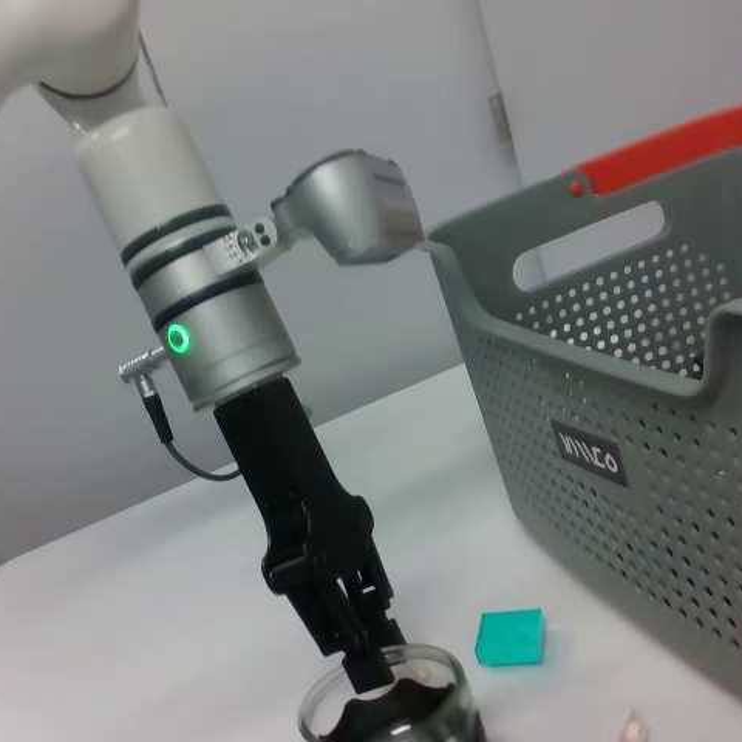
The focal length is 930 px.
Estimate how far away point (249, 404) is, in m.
0.439
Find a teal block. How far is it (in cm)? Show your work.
Location: (510, 634)
Edges: (478, 637), (543, 637)
Size in pixels = 543 - 478 = 65 px
Physical size: about 3.4 cm
Distance from the camera = focal length * physical size / size in pixels = 930 * 3.4 / 65 = 48.6 cm
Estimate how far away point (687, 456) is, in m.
0.368
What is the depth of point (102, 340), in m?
0.913
